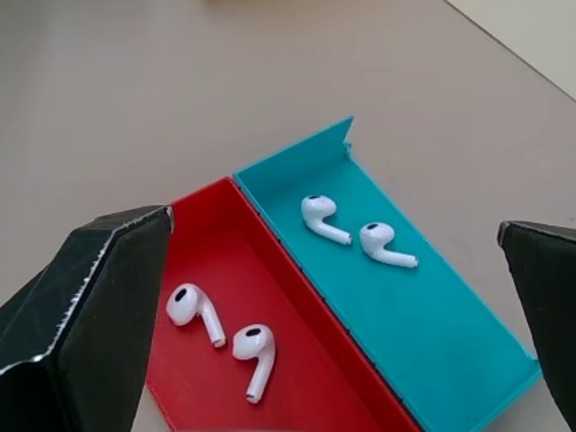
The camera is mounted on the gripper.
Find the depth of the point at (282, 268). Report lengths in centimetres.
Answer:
24.1cm
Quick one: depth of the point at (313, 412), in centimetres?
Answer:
22.2cm
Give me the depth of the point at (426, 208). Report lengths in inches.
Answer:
11.0in
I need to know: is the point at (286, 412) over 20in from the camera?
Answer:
no
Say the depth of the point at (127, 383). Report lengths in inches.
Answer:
3.1in
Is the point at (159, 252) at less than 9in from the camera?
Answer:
yes
